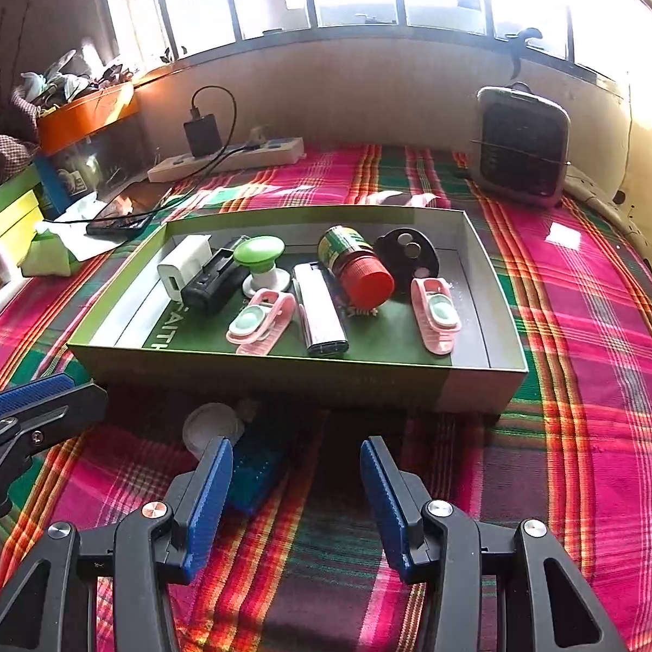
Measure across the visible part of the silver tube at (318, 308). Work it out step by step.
True size ≈ 2.0 cm
Opposite edges: (300, 312), (334, 306)
Size in the image = √((334 - 300)² + (312 - 306)²) = 35 px
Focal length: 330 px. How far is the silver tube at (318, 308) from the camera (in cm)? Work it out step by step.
Depth = focal length × true size / size in the image = 330 × 2.0 / 35 = 18.9 cm
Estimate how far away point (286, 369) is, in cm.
14.2
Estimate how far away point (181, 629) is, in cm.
10.0
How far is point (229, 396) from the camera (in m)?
0.17
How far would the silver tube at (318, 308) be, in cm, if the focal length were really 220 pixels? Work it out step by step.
Depth = focal length × true size / size in the image = 220 × 2.0 / 35 = 12.6 cm
